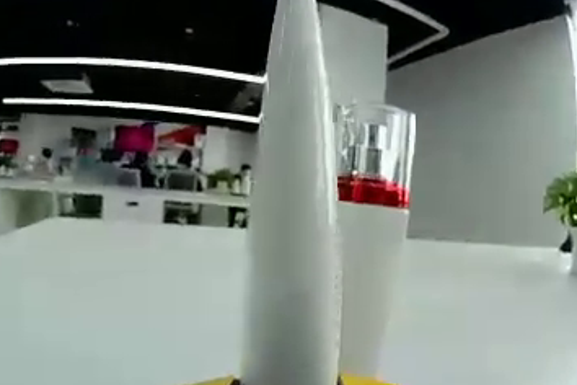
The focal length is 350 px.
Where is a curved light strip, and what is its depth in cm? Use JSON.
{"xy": [229, 115], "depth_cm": 507.6}
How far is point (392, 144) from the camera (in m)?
0.16
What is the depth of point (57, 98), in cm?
418.5
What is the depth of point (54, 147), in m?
4.31
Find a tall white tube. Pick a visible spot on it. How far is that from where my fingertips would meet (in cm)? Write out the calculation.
Where the fingertips would meet: pixel (269, 355), depth ≈ 12.4 cm
Tall white tube: pixel (289, 367), depth ≈ 8.6 cm
Forward = object depth − fingertip depth = 8.6 − 12.4 = -3.8 cm
Right of the fingertips ≈ 0.6 cm
Down from the fingertips ≈ -1.2 cm
Total distance = √(forward² + right² + down²) = √((-3.8)² + 0.6² + (-1.2)²) = 4.0 cm
